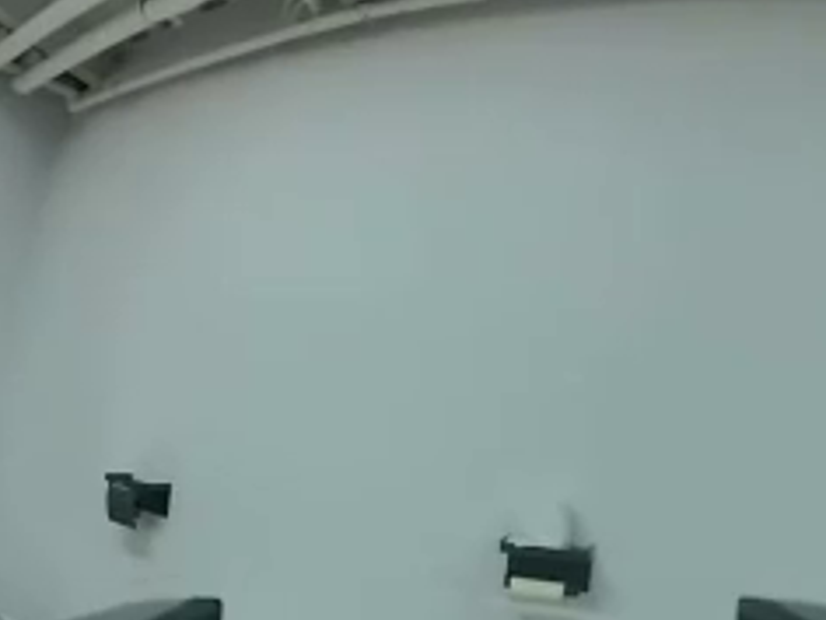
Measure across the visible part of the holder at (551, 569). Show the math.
True span ≈ 16.1 cm
Edges: (507, 567), (594, 575)
Apparent span = √((594 − 507)² + (575 − 567)²) = 87 px
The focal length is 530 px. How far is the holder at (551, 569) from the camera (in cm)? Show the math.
Depth = focal length × true span ÷ apparent span = 530 × 16.1 ÷ 87 = 98.1 cm
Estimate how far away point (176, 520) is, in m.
1.294
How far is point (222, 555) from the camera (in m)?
1.219
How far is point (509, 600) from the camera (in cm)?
97.8
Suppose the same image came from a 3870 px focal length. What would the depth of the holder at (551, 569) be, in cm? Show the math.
Depth = focal length × true span ÷ apparent span = 3870 × 16.1 ÷ 87 = 716.2 cm
